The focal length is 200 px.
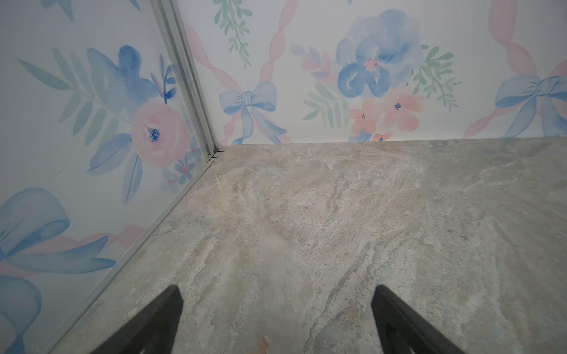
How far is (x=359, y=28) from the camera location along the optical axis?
36.7cm

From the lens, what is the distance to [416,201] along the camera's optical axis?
277 millimetres

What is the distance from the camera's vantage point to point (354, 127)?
0.46 m

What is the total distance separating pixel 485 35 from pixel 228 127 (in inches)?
20.84

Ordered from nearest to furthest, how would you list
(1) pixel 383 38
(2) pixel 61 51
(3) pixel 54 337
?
(3) pixel 54 337, (2) pixel 61 51, (1) pixel 383 38

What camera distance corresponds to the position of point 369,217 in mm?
265

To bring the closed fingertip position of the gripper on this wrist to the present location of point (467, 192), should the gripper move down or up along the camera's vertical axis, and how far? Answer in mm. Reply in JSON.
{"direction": "up", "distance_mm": 34}

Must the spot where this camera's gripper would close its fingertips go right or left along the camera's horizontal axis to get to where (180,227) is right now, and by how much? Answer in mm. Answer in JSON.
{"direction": "left", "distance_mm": 146}

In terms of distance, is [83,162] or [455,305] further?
[83,162]

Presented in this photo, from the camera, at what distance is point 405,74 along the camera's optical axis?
1.279 ft

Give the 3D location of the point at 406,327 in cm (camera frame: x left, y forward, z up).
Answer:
(-4.5, 6.9, -4.8)

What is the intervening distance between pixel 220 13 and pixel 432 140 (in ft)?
1.60

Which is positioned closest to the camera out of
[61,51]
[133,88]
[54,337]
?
[54,337]

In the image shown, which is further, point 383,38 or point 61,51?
point 383,38

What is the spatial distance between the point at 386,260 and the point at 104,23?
0.50 meters

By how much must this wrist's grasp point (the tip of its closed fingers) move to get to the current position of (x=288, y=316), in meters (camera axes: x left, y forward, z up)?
(-0.008, 0.089, -0.068)

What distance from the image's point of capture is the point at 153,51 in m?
0.39

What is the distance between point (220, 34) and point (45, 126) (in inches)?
12.82

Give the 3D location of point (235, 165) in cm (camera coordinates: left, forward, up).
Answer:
(9.3, 42.2, 2.9)

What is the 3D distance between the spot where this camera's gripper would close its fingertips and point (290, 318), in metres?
0.11

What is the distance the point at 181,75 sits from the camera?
445mm

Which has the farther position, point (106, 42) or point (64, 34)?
point (106, 42)

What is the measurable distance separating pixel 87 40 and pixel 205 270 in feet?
1.12

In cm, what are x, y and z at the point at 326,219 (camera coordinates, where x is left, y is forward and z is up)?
(-6.5, 27.2, -5.0)

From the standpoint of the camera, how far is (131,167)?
33.9cm

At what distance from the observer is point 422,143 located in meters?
0.40

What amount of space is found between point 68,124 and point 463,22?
62.0 centimetres
